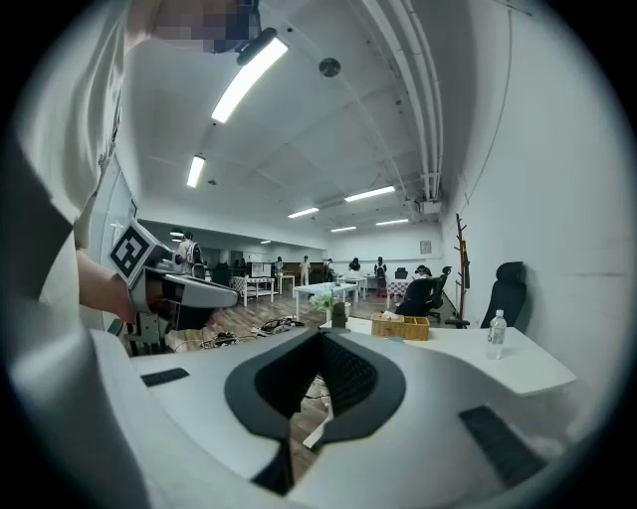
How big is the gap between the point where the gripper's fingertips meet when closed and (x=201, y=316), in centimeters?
17.9

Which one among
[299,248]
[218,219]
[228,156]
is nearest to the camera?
[228,156]

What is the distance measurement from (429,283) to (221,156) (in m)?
4.418

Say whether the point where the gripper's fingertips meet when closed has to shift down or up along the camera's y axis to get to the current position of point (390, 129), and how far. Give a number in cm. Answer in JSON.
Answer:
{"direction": "up", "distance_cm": 228.0}

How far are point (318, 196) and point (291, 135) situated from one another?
100.44 inches

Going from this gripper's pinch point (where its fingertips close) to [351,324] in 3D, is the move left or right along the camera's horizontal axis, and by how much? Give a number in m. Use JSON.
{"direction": "right", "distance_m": 0.197}

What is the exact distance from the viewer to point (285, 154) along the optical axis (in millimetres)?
2989

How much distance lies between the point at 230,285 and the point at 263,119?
4244mm

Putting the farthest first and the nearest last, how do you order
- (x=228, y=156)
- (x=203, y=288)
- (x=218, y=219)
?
(x=218, y=219)
(x=228, y=156)
(x=203, y=288)

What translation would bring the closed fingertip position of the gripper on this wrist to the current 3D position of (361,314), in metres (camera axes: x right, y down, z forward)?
(0.935, 1.434, 3.215)

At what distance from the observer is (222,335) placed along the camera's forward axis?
175.1 cm

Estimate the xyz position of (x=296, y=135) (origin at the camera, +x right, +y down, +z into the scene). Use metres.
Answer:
(-0.514, -2.269, 2.468)

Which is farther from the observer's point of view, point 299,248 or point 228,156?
point 299,248

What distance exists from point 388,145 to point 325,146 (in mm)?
1294

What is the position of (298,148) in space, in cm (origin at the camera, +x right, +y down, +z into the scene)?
(-52.4, -222.4, 282.7)

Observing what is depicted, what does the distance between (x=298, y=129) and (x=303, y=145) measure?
41.8cm

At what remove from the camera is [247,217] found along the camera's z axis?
15.275ft

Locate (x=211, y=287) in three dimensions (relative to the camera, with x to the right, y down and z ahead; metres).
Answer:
(-0.147, 0.048, 0.169)

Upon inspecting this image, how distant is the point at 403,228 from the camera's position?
18.382 ft

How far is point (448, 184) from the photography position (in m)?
2.746

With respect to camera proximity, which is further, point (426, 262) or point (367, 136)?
point (426, 262)

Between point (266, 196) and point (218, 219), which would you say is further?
point (266, 196)

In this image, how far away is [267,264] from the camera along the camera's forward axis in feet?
14.275

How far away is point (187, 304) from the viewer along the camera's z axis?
144mm

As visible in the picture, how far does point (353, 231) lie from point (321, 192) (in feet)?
7.351

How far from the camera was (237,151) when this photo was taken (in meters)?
2.739

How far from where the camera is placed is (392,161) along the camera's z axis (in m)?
2.338
